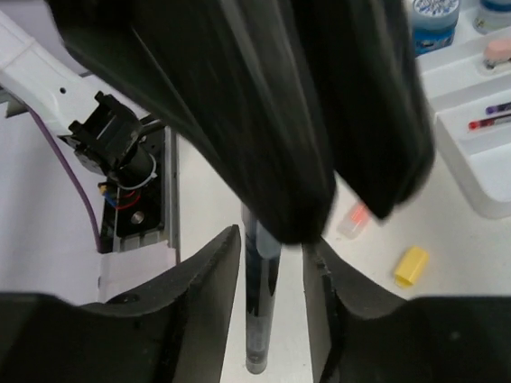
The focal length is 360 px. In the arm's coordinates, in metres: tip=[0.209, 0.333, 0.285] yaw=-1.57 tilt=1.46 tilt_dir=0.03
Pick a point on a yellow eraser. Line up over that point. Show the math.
Yellow eraser: at (408, 271)
Going straight down, the gripper lands at: (270, 235)
Offset right in the image ≈ 0.087 m
Offset up in the image ≈ 0.068 m, ignoring height (the point only appears below the landing spot because of the viewpoint)
Image right, in the arm's axes = (cos(yaw), sin(yaw)) = (cos(-1.57), sin(-1.57)) = (0.001, -1.000)
Image up, in the arm's axes = (-sin(yaw), cos(yaw)) = (1.000, 0.001)
Move = offset right × image right + offset up × image up = 0.087 × (0.001, -1.000) + 0.068 × (1.000, 0.001) = (0.068, -0.087) m
New position = tip + move = (0.209, 0.333) + (0.068, -0.087) = (0.277, 0.246) m
Length of the move = √(0.068² + (-0.087)²) = 0.110 m
Already lined up (within 0.02 m)? 0.110 ≥ 0.02, so no
